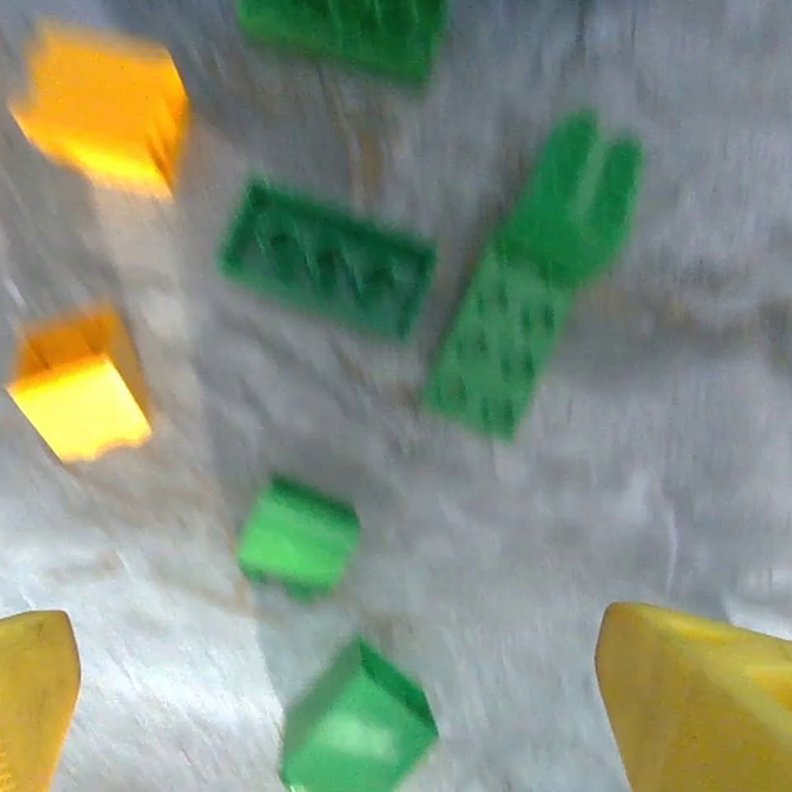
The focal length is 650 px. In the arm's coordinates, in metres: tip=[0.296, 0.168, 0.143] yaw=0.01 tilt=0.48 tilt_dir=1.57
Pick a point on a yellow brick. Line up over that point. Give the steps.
Yellow brick: pixel (104, 108)
Spot straight below the gripper: (335, 530)
Offset right in the image ≈ -0.065 m
Offset up in the image ≈ 0.126 m
Image right, in the arm's axes = (cos(yaw), sin(yaw)) = (cos(0.01), sin(0.01)) = (1.000, 0.010)
Image up, in the arm's axes = (-sin(yaw), cos(yaw)) = (-0.010, 1.000)
Move = offset right * image right + offset up * image up = -0.065 * (1.000, 0.010) + 0.126 * (-0.010, 1.000) = (-0.066, 0.125) m
Goal = tip + move = (0.296, 0.168) + (-0.066, 0.125) = (0.230, 0.293) m
Length of the move = sqrt((-0.066)^2 + 0.125^2) = 0.141 m
Already lined up (within 0.02 m)? 0.141 >= 0.02, so no
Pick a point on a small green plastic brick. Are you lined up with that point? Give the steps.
Small green plastic brick: pixel (294, 248)
Spot straight below the gripper: (335, 530)
Offset right in the image ≈ -0.011 m
Offset up in the image ≈ 0.087 m
Image right, in the arm's axes = (cos(yaw), sin(yaw)) = (cos(0.01), sin(0.01)) = (1.000, 0.010)
Image up, in the arm's axes = (-sin(yaw), cos(yaw)) = (-0.010, 1.000)
Move = offset right * image right + offset up * image up = -0.011 * (1.000, 0.010) + 0.087 * (-0.010, 1.000) = (-0.012, 0.087) m
Goal = tip + move = (0.296, 0.168) + (-0.012, 0.087) = (0.284, 0.255) m
Length of the move = sqrt((-0.012)^2 + 0.087^2) = 0.088 m
Lined up (within 0.02 m)? 0.088 >= 0.02, so no
